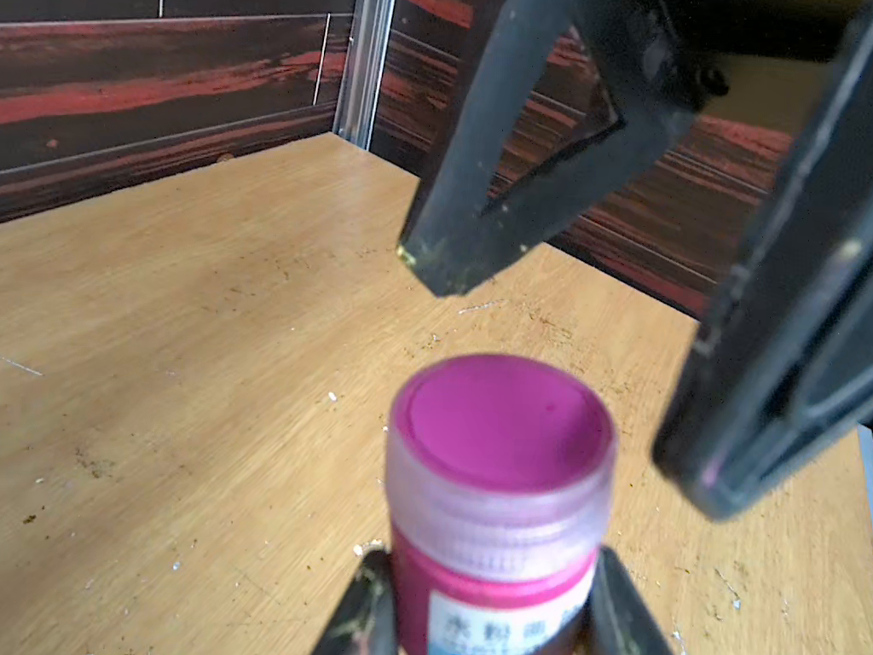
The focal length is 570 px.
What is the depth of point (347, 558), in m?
0.313
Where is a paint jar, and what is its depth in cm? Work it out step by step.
Pixel: (494, 605)
Opposite edges: (392, 517), (603, 533)
Size in pixels = sqrt((603 - 392)^2 + (533 - 517)^2) = 212 px
Actual size: about 2.8 cm
Depth = focal length * actual size / size in pixels = 570 * 2.8 / 212 = 7.5 cm
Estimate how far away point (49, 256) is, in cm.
43.6
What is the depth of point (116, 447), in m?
0.328
